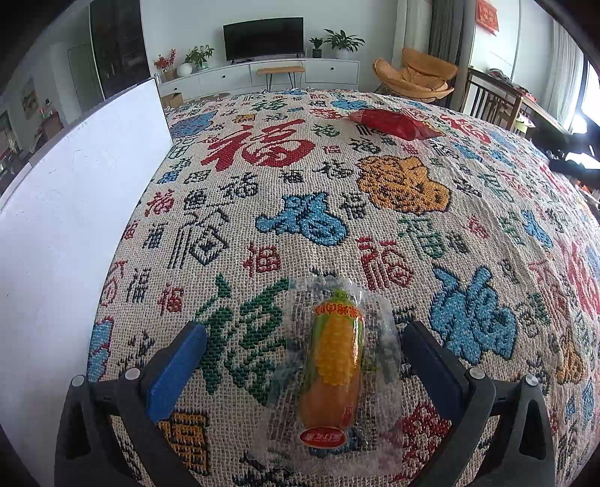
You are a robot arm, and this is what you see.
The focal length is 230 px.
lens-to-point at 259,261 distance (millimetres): 141
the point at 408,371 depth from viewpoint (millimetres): 99
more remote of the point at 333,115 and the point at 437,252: point at 333,115
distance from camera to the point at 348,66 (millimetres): 1843
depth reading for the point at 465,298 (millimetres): 122
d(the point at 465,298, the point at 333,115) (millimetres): 290
